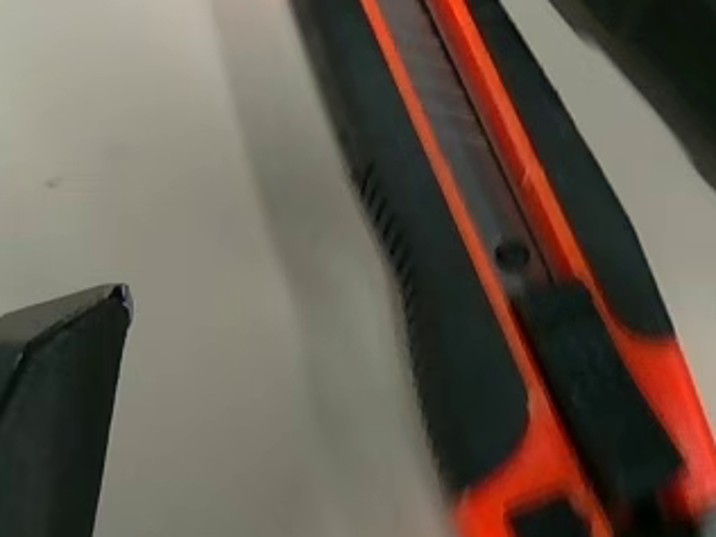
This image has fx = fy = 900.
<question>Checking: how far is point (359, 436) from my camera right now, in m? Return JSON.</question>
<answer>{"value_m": 0.125}</answer>
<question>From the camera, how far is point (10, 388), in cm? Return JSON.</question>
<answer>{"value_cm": 7.0}</answer>
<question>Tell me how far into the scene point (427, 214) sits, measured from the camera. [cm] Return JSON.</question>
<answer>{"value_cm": 12.8}</answer>
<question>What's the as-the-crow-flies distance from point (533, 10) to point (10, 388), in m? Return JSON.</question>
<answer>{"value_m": 0.114}</answer>
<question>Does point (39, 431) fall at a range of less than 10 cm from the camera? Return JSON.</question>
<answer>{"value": true}</answer>
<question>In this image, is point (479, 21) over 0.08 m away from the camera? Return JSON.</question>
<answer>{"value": true}</answer>
